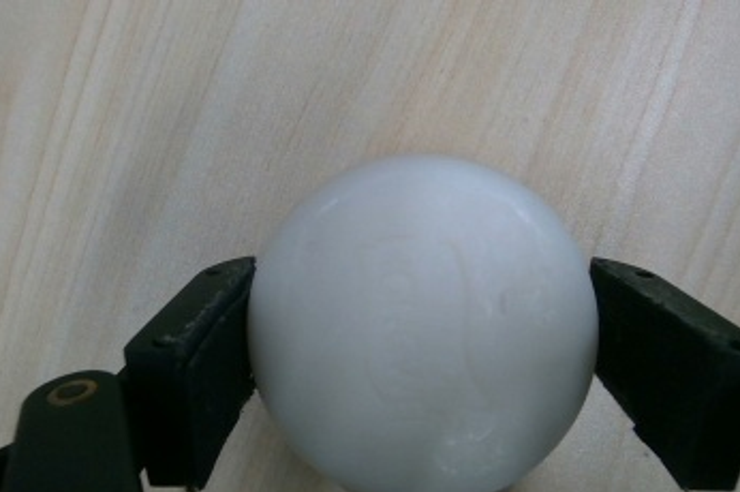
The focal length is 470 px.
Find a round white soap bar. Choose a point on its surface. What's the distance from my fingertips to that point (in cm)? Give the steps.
Where the fingertips would meet: pixel (420, 287), depth ≈ 11.4 cm
Round white soap bar: pixel (422, 313), depth ≈ 7.0 cm
Forward = object depth - fingertip depth = 7.0 - 11.4 = -4.4 cm
Right of the fingertips ≈ -0.3 cm
Down from the fingertips ≈ 0.1 cm
Straight-line distance = sqrt(forward^2 + right^2 + down^2) = sqrt((-4.4)^2 + (-0.3)^2 + 0.1^2) = 4.4 cm
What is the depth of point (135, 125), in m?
0.12
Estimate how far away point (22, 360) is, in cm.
11.9
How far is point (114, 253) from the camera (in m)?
0.12
